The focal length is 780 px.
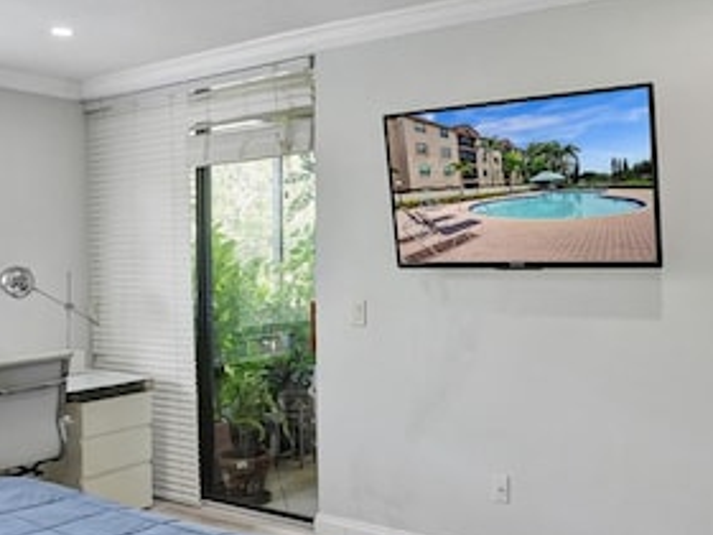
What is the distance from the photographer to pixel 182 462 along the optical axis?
4.55m

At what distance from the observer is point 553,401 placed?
124 inches

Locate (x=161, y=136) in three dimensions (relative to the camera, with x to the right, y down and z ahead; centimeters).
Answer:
(-112, -76, 458)

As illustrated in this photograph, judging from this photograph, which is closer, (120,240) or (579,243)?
(579,243)

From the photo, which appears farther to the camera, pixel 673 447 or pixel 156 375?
pixel 156 375

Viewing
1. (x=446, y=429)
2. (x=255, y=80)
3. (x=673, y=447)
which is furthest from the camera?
(x=255, y=80)

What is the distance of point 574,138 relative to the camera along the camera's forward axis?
9.82 ft

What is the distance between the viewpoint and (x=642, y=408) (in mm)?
2946

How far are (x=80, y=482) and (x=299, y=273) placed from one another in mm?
1575

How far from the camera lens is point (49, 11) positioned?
345 centimetres

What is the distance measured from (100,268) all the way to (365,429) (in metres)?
2.17

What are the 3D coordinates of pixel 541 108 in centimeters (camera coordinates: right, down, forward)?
(75, -64, 306)

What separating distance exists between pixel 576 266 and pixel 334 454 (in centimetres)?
156

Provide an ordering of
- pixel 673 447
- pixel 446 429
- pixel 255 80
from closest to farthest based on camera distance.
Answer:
1. pixel 673 447
2. pixel 446 429
3. pixel 255 80

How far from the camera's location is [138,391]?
448cm

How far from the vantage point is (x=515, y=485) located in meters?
3.27

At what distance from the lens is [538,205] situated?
10.2 feet

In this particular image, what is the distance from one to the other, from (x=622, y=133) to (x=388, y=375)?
153 cm

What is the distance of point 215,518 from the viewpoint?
169 inches

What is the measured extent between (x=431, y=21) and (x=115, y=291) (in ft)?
8.56

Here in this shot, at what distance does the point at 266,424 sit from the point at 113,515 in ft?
5.86

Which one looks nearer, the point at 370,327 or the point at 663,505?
the point at 663,505

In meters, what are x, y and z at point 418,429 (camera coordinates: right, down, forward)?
(0.29, 0.74, 3.55)
